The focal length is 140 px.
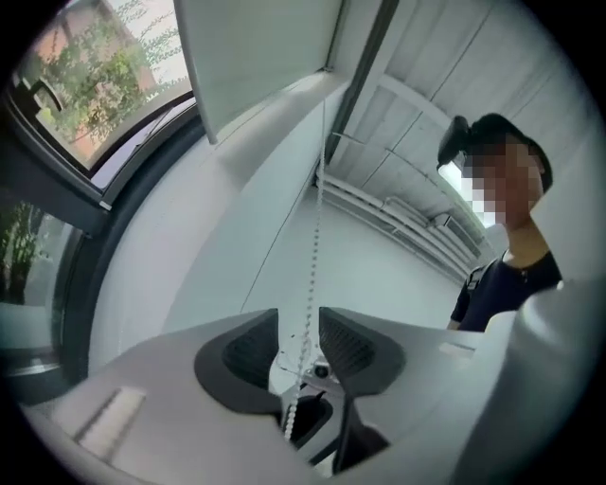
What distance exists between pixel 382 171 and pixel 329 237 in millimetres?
1149

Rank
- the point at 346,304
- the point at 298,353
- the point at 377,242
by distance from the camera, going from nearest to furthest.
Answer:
the point at 298,353 → the point at 346,304 → the point at 377,242

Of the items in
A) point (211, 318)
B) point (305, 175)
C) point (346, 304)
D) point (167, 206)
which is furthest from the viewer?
point (346, 304)

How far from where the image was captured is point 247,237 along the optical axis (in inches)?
17.87

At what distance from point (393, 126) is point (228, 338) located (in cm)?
188.7

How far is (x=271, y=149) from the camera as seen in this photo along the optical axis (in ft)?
1.052

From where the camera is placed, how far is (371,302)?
5.926ft

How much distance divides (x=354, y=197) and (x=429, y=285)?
2230 mm

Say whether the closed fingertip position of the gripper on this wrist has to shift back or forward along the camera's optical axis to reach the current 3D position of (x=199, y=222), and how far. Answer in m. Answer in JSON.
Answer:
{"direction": "forward", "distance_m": 0.136}

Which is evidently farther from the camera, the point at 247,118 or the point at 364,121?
the point at 364,121

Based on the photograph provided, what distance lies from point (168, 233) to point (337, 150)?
5.747ft

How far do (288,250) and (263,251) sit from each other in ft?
3.193

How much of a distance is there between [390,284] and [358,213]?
3.990 feet

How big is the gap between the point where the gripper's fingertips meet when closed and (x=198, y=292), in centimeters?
29.2

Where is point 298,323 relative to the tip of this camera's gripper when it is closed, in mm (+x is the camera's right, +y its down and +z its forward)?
(-7, 950, 1452)

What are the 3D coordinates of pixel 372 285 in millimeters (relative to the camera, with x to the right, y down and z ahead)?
(1068, 668, 1882)

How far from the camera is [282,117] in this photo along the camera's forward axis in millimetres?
373

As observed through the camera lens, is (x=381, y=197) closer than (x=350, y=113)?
No

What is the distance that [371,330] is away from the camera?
65 mm

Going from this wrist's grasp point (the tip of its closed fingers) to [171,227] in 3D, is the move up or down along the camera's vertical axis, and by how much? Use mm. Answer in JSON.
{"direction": "up", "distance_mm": 77}

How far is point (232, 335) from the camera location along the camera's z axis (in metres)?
0.065

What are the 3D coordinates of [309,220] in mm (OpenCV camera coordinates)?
(146, -270, 1985)

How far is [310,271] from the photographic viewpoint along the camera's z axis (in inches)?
70.26

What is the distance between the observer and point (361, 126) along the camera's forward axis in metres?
1.248

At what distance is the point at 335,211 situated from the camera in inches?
82.94

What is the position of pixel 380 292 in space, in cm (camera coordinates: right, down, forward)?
(119.9, 77.9, 187.2)

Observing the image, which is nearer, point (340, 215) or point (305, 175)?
point (305, 175)
